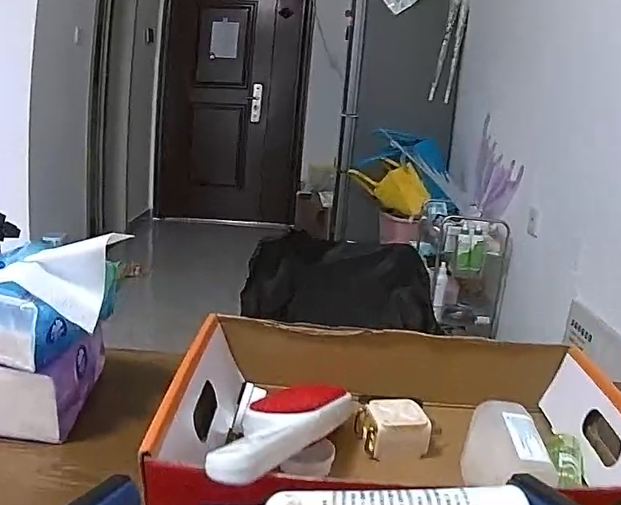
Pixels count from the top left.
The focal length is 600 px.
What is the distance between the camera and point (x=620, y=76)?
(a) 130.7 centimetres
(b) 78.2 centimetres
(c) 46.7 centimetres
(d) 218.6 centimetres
(a) 130.7 centimetres
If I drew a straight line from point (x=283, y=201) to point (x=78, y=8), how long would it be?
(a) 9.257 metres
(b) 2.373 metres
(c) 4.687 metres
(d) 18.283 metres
(b) 2.373 metres
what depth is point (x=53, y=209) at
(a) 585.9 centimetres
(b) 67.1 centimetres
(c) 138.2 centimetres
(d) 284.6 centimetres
(d) 284.6 centimetres
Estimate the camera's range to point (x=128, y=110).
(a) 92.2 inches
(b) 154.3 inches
(b) 154.3 inches
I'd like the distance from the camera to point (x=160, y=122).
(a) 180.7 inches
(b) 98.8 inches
(a) 180.7 inches
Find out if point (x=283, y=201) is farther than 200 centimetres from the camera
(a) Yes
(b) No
(a) Yes
